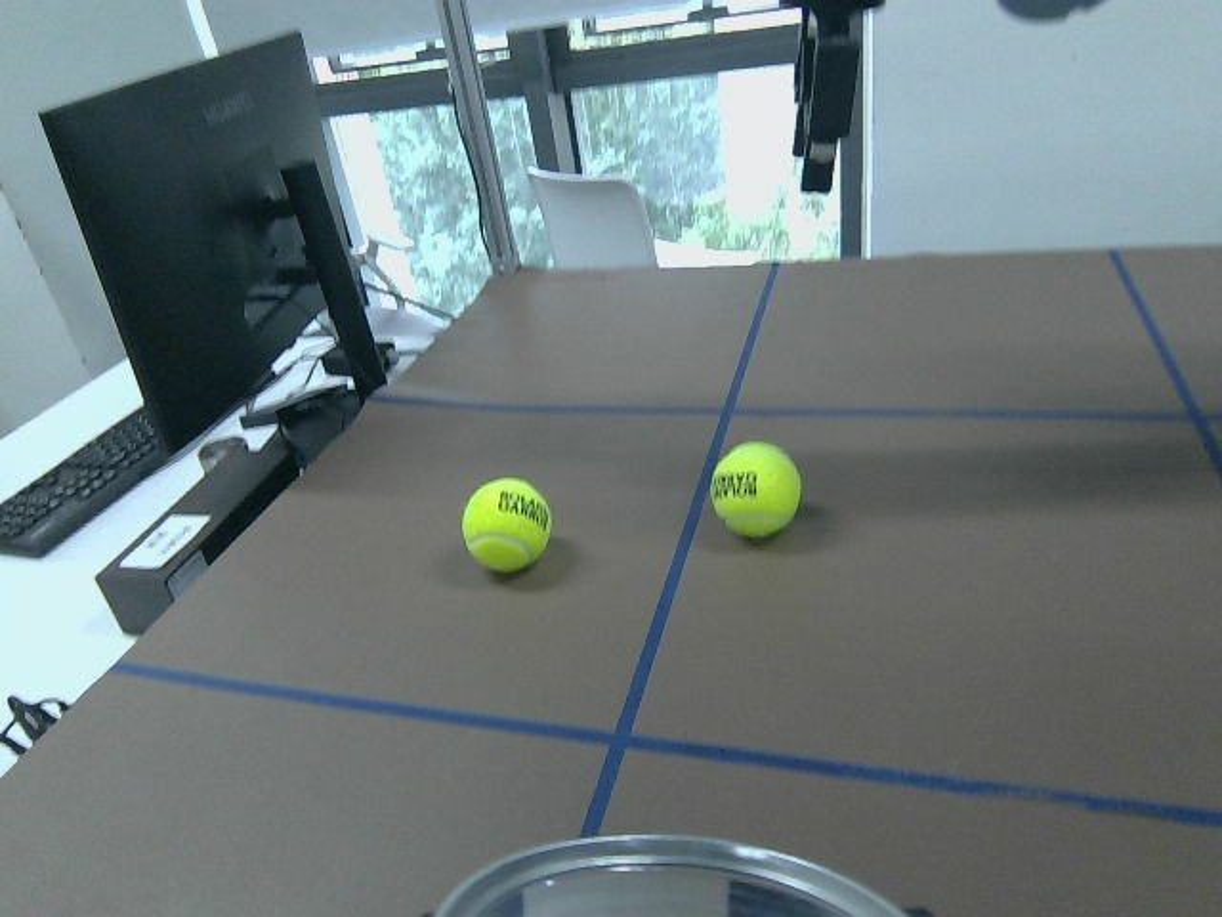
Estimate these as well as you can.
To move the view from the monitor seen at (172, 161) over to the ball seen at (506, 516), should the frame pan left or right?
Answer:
right
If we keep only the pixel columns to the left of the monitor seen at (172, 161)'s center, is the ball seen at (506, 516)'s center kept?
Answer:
no
